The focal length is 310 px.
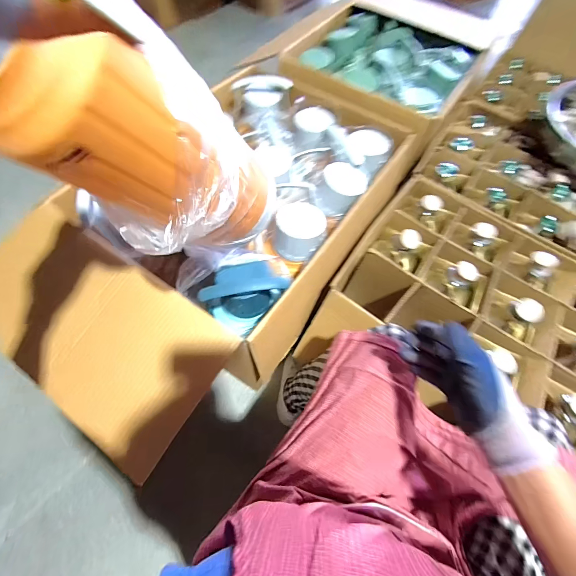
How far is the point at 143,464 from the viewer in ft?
1.646

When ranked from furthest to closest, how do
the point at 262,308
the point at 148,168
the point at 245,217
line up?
the point at 262,308 → the point at 245,217 → the point at 148,168

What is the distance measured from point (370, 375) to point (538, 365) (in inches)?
16.33

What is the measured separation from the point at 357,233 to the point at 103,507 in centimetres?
89.7

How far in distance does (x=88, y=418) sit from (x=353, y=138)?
81.3 centimetres

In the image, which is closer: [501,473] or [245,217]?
[501,473]

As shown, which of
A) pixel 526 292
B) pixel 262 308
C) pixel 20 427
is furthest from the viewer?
pixel 20 427

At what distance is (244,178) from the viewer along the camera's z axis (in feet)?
1.260

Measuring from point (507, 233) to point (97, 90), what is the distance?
89.6 centimetres

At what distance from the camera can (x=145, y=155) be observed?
26.9 cm

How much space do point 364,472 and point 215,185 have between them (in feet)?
1.423

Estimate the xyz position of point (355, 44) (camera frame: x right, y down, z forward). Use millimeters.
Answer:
(247, -885, 1109)

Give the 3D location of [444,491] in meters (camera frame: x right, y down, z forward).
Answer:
(0.230, 0.299, 0.448)

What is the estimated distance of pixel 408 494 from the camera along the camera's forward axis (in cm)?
47.6

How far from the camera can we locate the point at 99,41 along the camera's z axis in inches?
7.98

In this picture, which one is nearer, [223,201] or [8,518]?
[223,201]

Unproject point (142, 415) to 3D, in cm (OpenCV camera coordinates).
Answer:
(-22.8, 19.9, 47.8)

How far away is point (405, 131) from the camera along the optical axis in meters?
0.787

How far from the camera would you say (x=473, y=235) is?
2.410 feet

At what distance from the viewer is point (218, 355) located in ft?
1.634

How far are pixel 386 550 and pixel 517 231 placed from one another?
0.795 m

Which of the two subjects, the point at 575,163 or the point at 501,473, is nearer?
the point at 501,473

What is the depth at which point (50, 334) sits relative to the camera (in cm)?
52.3
